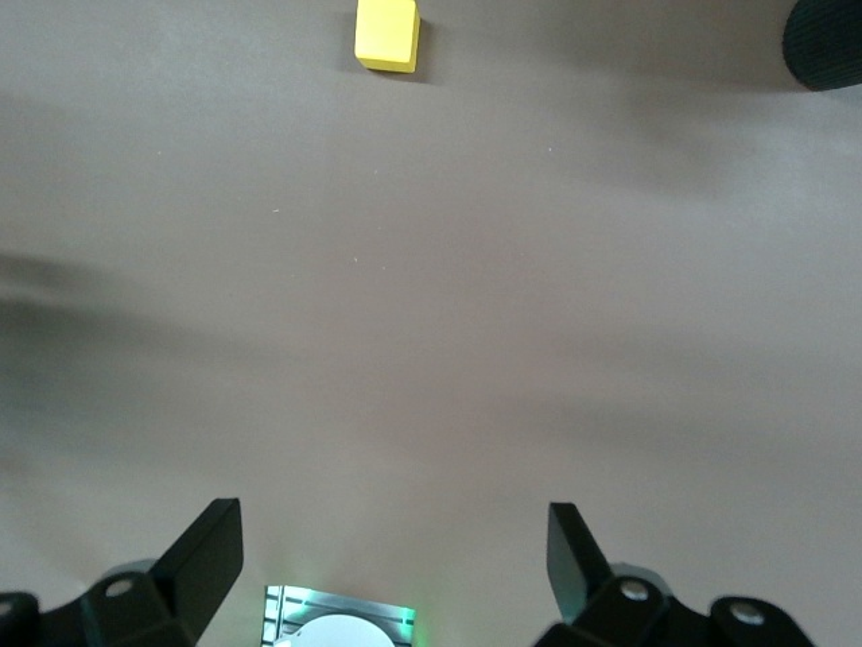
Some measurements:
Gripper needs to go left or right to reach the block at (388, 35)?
Measured against the claw, the block at (388, 35) lies left.
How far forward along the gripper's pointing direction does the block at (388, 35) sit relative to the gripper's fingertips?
In the pointing direction, the distance still to close between the jaws and the block at (388, 35) is 0.319 meters.
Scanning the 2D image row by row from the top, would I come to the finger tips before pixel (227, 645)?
Yes.
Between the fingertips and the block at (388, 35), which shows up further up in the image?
The block at (388, 35) is further up in the image.
